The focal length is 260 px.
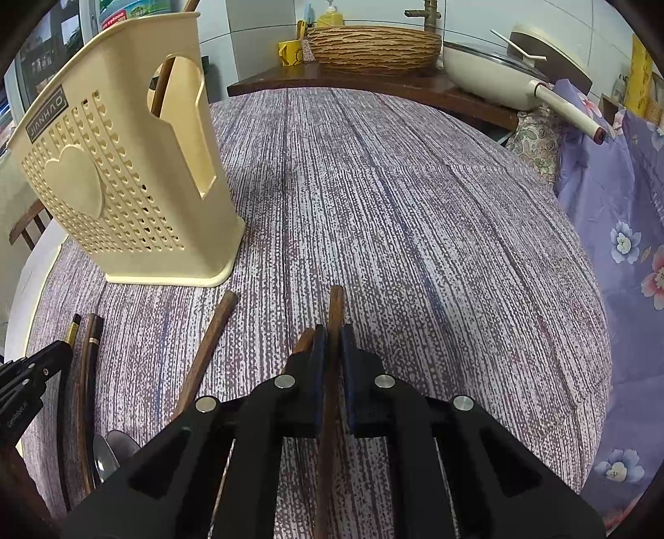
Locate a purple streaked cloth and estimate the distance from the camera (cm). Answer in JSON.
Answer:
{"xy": [374, 187], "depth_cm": 20.3}

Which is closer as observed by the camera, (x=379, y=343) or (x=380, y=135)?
(x=379, y=343)

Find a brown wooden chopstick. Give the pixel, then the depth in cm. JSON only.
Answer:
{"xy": [335, 307], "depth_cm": 13.6}

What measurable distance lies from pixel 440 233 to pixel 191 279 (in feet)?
0.57

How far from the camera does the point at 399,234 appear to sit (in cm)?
17.1

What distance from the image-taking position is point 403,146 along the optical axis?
9.79 inches

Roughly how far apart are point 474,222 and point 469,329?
0.09 metres

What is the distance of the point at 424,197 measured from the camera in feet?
0.64

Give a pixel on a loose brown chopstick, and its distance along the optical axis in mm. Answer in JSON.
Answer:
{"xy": [212, 336], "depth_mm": 126}

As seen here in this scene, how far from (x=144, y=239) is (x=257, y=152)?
172 mm

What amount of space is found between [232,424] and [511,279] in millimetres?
177

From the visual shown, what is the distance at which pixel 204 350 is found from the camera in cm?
12.0

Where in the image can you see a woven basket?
[374, 42]

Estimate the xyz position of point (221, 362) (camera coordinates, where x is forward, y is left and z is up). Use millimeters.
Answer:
(121, 60, -51)

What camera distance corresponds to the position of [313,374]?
0.08 metres

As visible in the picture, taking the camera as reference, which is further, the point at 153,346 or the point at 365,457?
the point at 153,346

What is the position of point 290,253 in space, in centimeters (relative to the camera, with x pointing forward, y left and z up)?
(16.4, 2.7, 0.9)

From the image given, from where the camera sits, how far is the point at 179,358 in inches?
4.78

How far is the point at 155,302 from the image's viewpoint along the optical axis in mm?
144

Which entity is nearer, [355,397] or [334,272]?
[355,397]

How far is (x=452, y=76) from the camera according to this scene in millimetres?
423

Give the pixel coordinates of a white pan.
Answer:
(511, 71)
